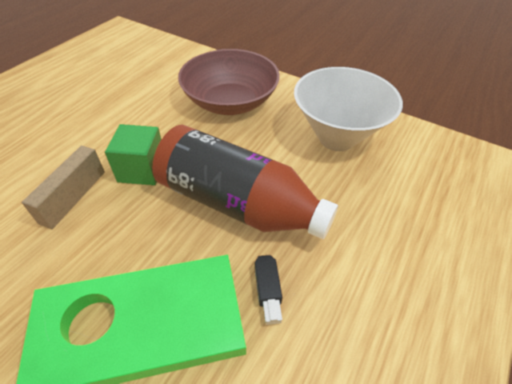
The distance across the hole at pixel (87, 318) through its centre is 3.6 centimetres.
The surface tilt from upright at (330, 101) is 31 deg.
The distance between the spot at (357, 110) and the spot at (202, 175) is 20.1 centimetres.
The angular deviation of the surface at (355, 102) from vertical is 31 deg.
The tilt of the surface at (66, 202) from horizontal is 90 deg.
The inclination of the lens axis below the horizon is 50 deg.
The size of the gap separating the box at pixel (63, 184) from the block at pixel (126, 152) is 1.7 centimetres.
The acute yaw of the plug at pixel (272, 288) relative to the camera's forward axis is 8 deg.
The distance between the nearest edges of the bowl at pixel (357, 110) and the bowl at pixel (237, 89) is 3.6 centimetres.
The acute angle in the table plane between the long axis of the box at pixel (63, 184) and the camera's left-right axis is 69 deg.
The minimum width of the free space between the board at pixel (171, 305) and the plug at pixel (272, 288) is 1.6 centimetres.
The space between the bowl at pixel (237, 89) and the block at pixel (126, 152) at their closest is 6.2 centimetres.
